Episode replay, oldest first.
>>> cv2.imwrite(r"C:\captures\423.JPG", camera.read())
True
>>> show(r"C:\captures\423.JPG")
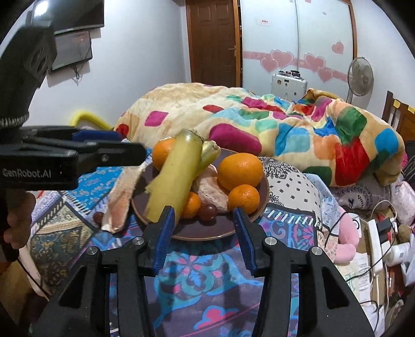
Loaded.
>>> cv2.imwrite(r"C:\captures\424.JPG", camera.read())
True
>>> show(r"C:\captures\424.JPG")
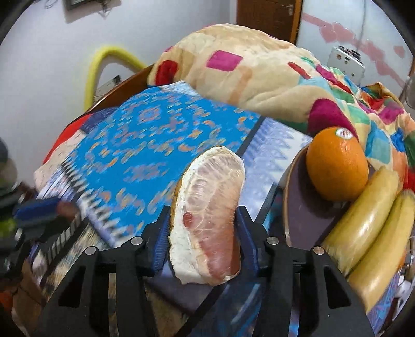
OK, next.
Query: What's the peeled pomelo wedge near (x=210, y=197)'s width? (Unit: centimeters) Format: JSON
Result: {"result_cm": 4.4}
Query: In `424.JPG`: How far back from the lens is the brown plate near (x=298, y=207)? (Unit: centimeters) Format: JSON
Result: {"result_cm": 11.1}
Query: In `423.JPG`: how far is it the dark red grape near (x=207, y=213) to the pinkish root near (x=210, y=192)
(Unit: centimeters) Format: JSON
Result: {"result_cm": 3.0}
